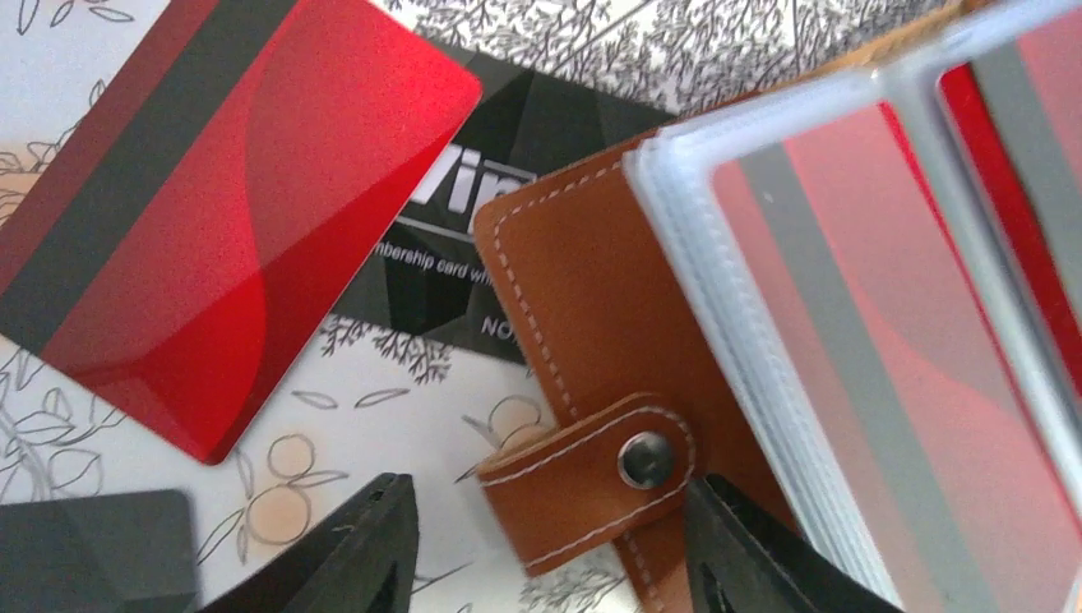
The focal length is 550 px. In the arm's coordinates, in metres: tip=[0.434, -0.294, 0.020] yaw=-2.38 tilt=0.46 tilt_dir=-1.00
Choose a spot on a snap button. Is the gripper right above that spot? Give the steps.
Snap button: pixel (643, 459)
Where the gripper would land: (554, 504)
Offset right in the picture ≈ 0.013 m
Offset up in the picture ≈ 0.010 m
Picture right, in the arm's axes = (cos(yaw), sin(yaw)) = (cos(-2.38), sin(-2.38)) = (-0.724, -0.690)
Picture up, in the arm's axes = (-sin(yaw), cos(yaw)) = (0.690, -0.724)
Move = offset right · picture right + offset up · picture up = 0.013 · (-0.724, -0.690) + 0.010 · (0.690, -0.724) = (-0.003, -0.016) m
Target = tip + move = (0.434, -0.294) + (-0.003, -0.016) = (0.431, -0.310) m
Distance to move = √((-0.003)² + (-0.016)²) = 0.016 m
Lined up (within 0.02 m)? 0.016 < 0.02, so yes
